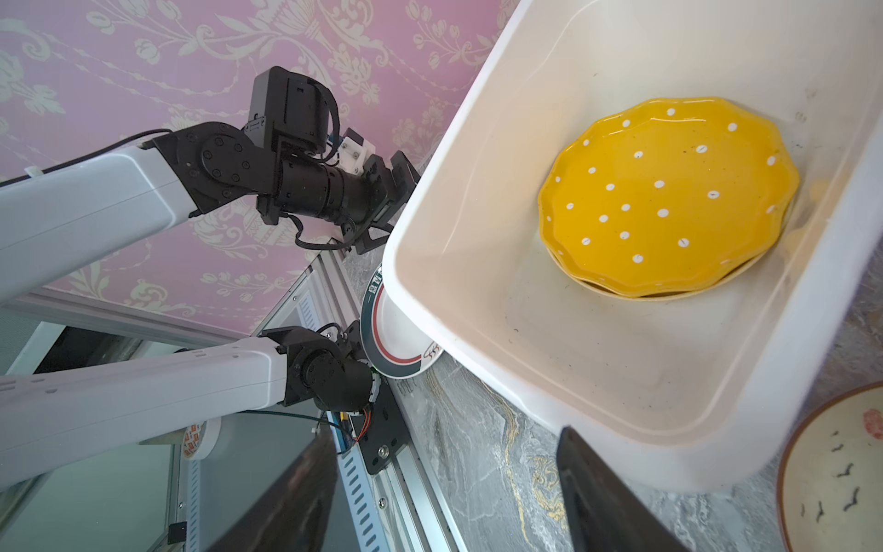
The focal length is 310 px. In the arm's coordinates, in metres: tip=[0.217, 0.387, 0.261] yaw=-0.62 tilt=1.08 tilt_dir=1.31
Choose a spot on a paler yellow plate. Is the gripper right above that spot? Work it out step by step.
Paler yellow plate: pixel (667, 194)
Where the gripper would land: (590, 448)
Gap right in the image ~ 0.116 m
Gap up in the image ~ 0.194 m
Image right, in the arm's axes = (cos(yaw), sin(yaw)) = (cos(-0.62), sin(-0.62)) = (0.814, -0.581)
Image up, in the arm's axes = (-sin(yaw), cos(yaw)) = (0.581, 0.814)
Move = gap right * image right + gap up * image up = 0.116 * (0.814, -0.581) + 0.194 * (0.581, 0.814) = (0.207, 0.091) m
Target = tip + move = (0.217, 0.387) + (0.207, 0.091) = (0.424, 0.478) m
Length of the move = sqrt(0.207**2 + 0.091**2) = 0.226 m
Lined up (within 0.02 m)? 0.226 >= 0.02, so no
